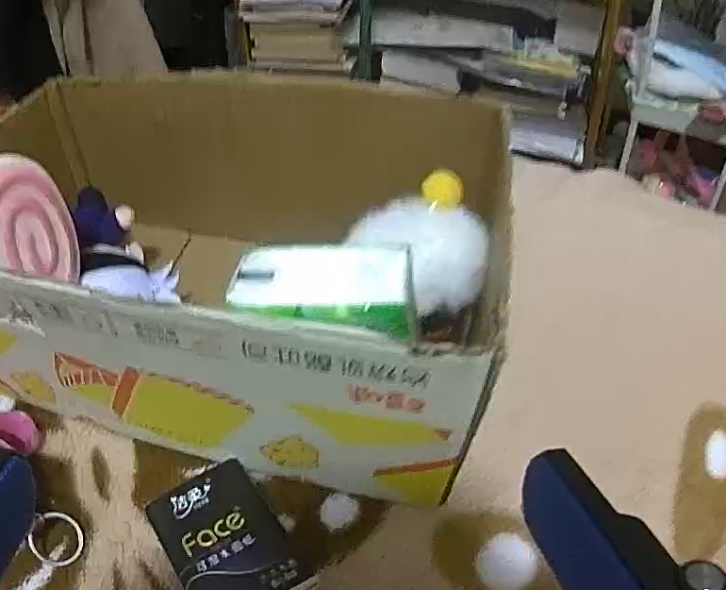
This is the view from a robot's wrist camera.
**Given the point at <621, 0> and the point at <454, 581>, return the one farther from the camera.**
The point at <621, 0>.

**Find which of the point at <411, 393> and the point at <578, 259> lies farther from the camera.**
The point at <578, 259>.

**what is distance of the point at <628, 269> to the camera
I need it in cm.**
~34 centimeters.

